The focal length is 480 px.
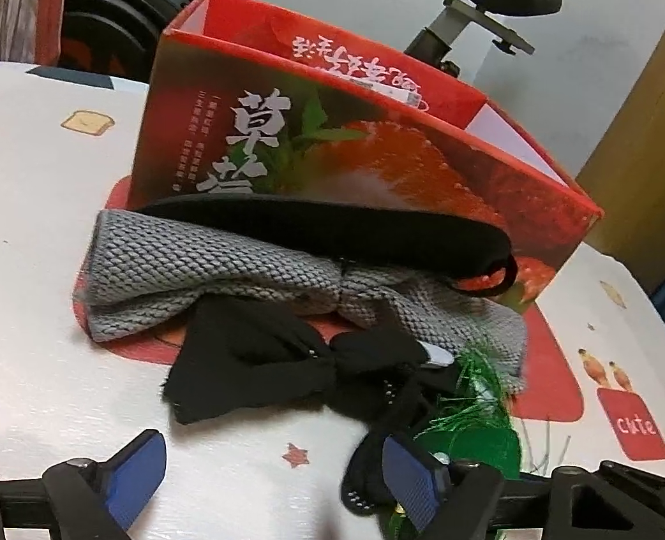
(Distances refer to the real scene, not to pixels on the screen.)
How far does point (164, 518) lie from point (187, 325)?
102 mm

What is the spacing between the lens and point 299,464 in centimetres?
20.3

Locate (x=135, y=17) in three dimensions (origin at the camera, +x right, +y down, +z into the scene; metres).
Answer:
(-0.327, -0.457, 0.703)

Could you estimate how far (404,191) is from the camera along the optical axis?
0.274 meters

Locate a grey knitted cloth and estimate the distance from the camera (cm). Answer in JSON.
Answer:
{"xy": [219, 274], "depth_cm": 21.1}

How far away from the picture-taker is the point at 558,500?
0.250 ft

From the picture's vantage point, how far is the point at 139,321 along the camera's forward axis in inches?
8.01

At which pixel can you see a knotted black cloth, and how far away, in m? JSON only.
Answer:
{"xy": [257, 363], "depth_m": 0.217}

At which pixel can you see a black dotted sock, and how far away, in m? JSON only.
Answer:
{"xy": [362, 481], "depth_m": 0.198}

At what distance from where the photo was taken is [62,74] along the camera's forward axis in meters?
0.419

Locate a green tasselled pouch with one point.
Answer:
(474, 414)

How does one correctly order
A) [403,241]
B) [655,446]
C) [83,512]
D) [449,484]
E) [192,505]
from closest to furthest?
1. [83,512]
2. [449,484]
3. [192,505]
4. [403,241]
5. [655,446]

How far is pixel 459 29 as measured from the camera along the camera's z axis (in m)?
0.804

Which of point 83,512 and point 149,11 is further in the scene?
point 149,11

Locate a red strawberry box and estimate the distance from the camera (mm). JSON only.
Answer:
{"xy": [346, 166], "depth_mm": 260}

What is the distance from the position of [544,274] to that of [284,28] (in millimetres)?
307

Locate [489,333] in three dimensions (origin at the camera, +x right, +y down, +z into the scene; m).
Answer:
(0.103, 0.039, 0.299)

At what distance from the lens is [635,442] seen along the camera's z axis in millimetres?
334

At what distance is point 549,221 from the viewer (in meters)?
0.297

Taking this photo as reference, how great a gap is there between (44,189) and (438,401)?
0.897 feet

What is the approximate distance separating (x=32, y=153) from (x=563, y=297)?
20.33 inches

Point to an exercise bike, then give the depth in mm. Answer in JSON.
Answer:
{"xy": [493, 0], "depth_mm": 728}

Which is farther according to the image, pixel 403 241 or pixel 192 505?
pixel 403 241
